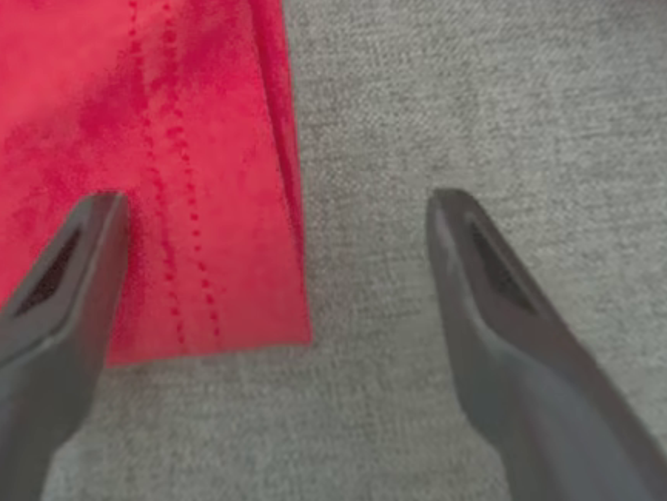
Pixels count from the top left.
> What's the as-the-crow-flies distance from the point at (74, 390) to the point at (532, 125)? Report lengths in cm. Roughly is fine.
7 cm.
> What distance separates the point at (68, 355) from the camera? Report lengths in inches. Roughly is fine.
3 in.
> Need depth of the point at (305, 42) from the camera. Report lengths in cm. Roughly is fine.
12 cm.
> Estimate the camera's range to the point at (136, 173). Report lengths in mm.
114 mm.
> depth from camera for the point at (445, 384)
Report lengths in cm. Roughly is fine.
11 cm.
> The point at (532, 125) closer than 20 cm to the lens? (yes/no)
Yes.
